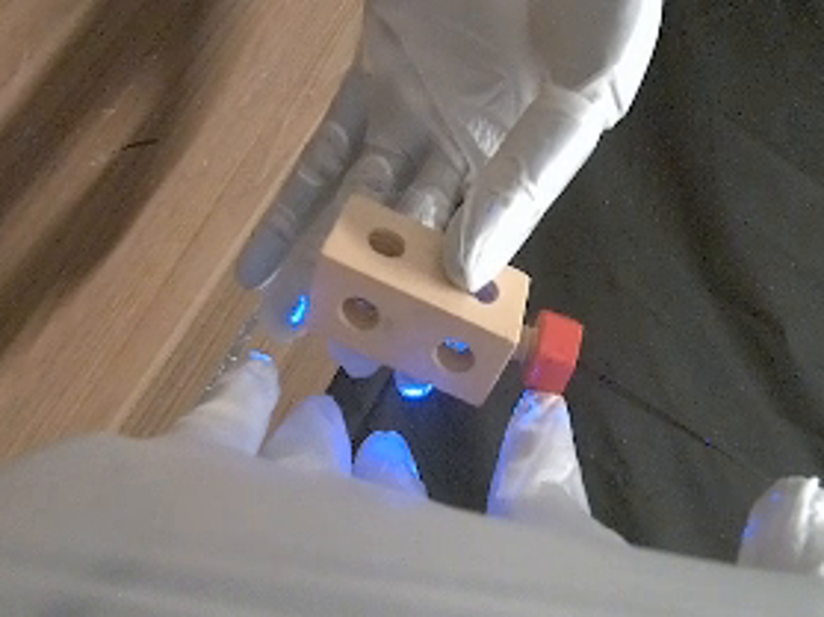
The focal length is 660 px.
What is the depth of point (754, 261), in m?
0.832
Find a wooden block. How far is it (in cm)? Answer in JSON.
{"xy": [370, 276], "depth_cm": 20.7}
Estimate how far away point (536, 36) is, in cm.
23.9
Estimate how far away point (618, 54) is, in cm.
22.8
